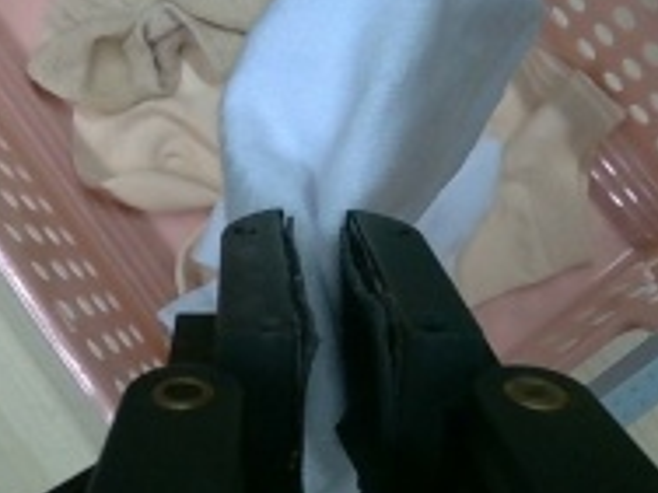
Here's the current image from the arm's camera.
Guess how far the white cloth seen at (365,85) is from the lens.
The white cloth seen at (365,85) sits 4.5 inches from the camera.
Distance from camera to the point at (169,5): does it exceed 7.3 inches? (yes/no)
Yes
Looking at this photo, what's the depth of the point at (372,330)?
The point at (372,330) sits 3.4 inches from the camera.
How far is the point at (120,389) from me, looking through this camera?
The point at (120,389) appears at a camera distance of 9.0 inches.
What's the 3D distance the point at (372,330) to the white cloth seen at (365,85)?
The point at (372,330) and the white cloth seen at (365,85) sit about 1.7 inches from each other.
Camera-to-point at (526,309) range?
Looking through the camera, the point at (526,309) is about 11.7 inches away.
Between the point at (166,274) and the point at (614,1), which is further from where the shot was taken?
From the camera's viewpoint, the farther of the point at (614,1) and the point at (166,274) is the point at (166,274).
